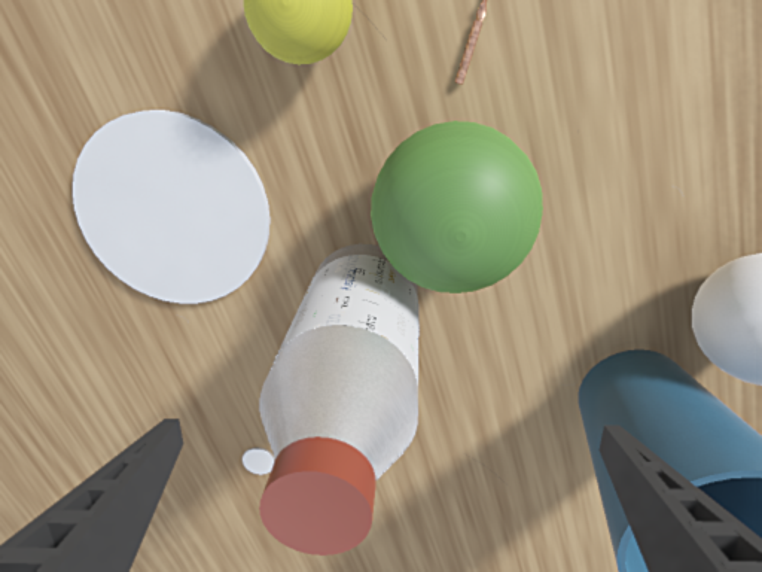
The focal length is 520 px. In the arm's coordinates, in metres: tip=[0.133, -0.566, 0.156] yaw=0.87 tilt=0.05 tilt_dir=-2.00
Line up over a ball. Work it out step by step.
Ball: at (457, 207)
Spot straight below the gripper: (404, 247)
Offset right in the picture: about 0.019 m
Offset up in the picture: about 0.038 m
Picture right, in the arm's axes = (cos(yaw), sin(yaw)) = (cos(0.87), sin(0.87)) = (0.645, 0.764)
Picture up, in the arm's axes = (-sin(yaw), cos(yaw)) = (-0.764, 0.645)
Move = offset right * picture right + offset up * picture up = 0.019 * (0.645, 0.764) + 0.038 * (-0.764, 0.645) = (-0.017, 0.039) m
Goal = tip + move = (0.133, -0.566) + (-0.017, 0.039) = (0.116, -0.527) m
Length of the move = sqrt((-0.017)^2 + 0.039^2) = 0.043 m
Lined up to begin with (within 0.02 m)? 0.043 >= 0.02, so no
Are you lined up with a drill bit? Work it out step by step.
Drill bit: at (471, 43)
Spot straight below the gripper: (404, 247)
Offset right in the picture: about 0.026 m
Offset up in the picture: about 0.089 m
Picture right, in the arm's axes = (cos(yaw), sin(yaw)) = (cos(0.87), sin(0.87)) = (0.645, 0.764)
Picture up, in the arm's axes = (-sin(yaw), cos(yaw)) = (-0.764, 0.645)
Move = offset right * picture right + offset up * picture up = 0.026 * (0.645, 0.764) + 0.089 * (-0.764, 0.645) = (-0.051, 0.077) m
Goal = tip + move = (0.133, -0.566) + (-0.051, 0.077) = (0.082, -0.489) m
Length of the move = sqrt((-0.051)^2 + 0.077^2) = 0.092 m
Lined up (within 0.02 m)? 0.092 >= 0.02, so no
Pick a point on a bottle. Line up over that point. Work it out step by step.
Bottle: at (340, 401)
Spot straight below the gripper: (404, 247)
Offset right in the picture: about -0.016 m
Offset up in the picture: about -0.008 m
Picture right, in the arm's axes = (cos(yaw), sin(yaw)) = (cos(0.87), sin(0.87)) = (0.645, 0.764)
Picture up, in the arm's axes = (-sin(yaw), cos(yaw)) = (-0.764, 0.645)
Move = offset right * picture right + offset up * picture up = -0.016 * (0.645, 0.764) + (-0.008) * (-0.764, 0.645) = (-0.004, -0.017) m
Goal = tip + move = (0.133, -0.566) + (-0.004, -0.017) = (0.129, -0.583) m
Length of the move = sqrt((-0.004)^2 + (-0.017)^2) = 0.017 m
Lined up to begin with (within 0.02 m)? 0.017 < 0.02, so yes
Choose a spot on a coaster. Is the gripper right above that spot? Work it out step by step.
Coaster: at (171, 206)
Spot straight below the gripper: (404, 247)
Offset right in the picture: about -0.109 m
Offset up in the picture: about 0.019 m
Picture right, in the arm's axes = (cos(yaw), sin(yaw)) = (cos(0.87), sin(0.87)) = (0.645, 0.764)
Picture up, in the arm's axes = (-sin(yaw), cos(yaw)) = (-0.764, 0.645)
Move = offset right * picture right + offset up * picture up = -0.109 * (0.645, 0.764) + 0.019 * (-0.764, 0.645) = (-0.085, -0.071) m
Goal = tip + move = (0.133, -0.566) + (-0.085, -0.071) = (0.048, -0.637) m
Length of the move = sqrt((-0.085)^2 + (-0.071)^2) = 0.111 m
Lined up (within 0.02 m)? 0.111 >= 0.02, so no
